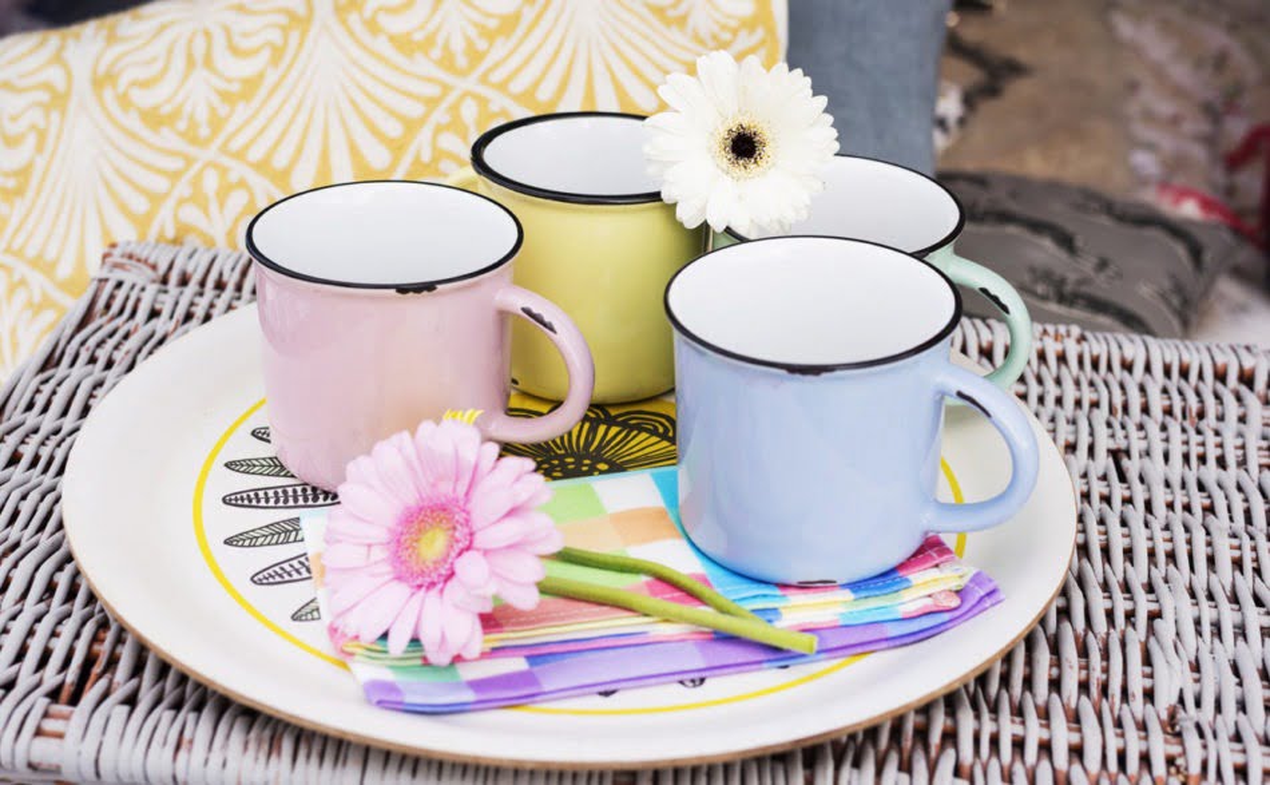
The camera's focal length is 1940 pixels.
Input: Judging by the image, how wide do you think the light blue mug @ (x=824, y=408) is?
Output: 4 inches.
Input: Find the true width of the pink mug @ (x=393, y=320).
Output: 4 inches.
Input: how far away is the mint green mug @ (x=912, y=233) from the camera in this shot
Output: 27 inches.
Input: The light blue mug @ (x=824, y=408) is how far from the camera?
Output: 22 inches.
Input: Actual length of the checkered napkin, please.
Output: 8 inches.
